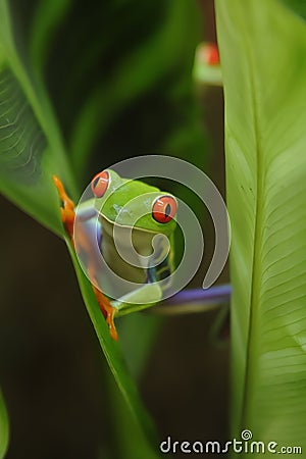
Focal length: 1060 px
If I'm looking through this camera, how far away is the red-eyed tree frog at pixel (141, 239)?
10.0 inches
Camera distance of the point at (154, 140)?
14.5 inches
Where along the depth axis is the point at (146, 54), counting from the camera?
14.0 inches
Find the distance between the point at (277, 283) and the camera.
9.8 inches
If I'm looking through this camera, how far away is the point at (237, 231)?
10.0 inches
